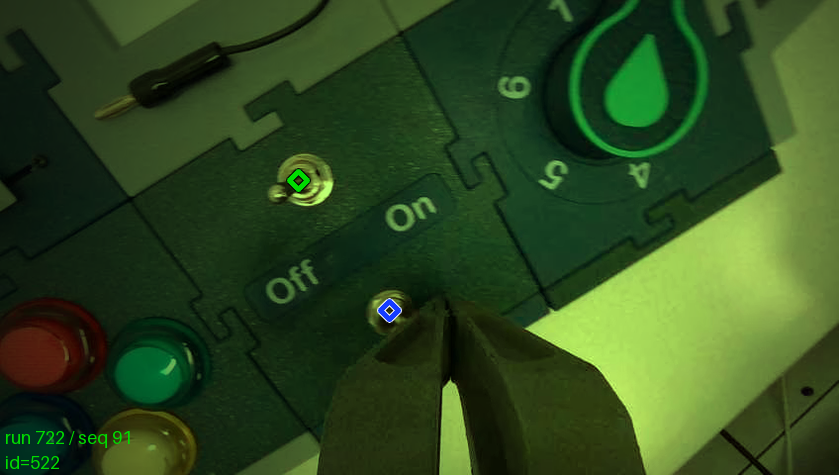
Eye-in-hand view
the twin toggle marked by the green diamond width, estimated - 1.7 cm
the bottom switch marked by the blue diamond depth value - 14.5 cm
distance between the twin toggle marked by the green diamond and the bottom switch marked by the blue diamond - 5.1 cm
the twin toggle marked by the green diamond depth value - 13.3 cm
